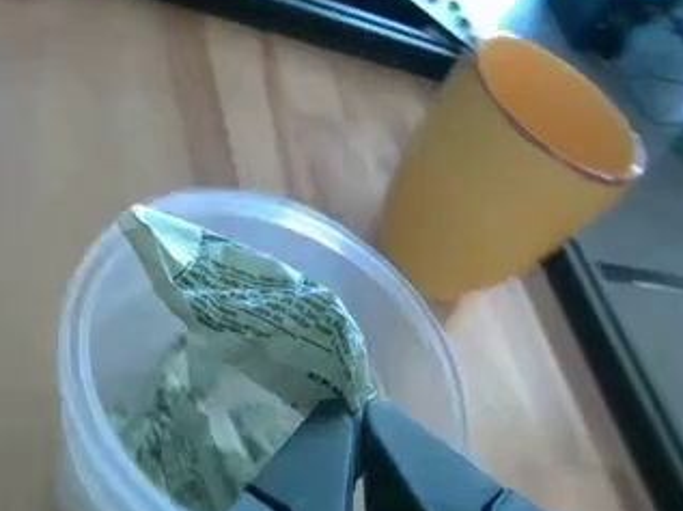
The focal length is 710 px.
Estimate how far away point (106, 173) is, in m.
0.297
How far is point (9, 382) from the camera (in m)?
0.227
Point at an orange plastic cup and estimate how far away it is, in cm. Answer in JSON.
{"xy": [520, 162], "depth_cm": 26.5}
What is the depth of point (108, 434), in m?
0.142
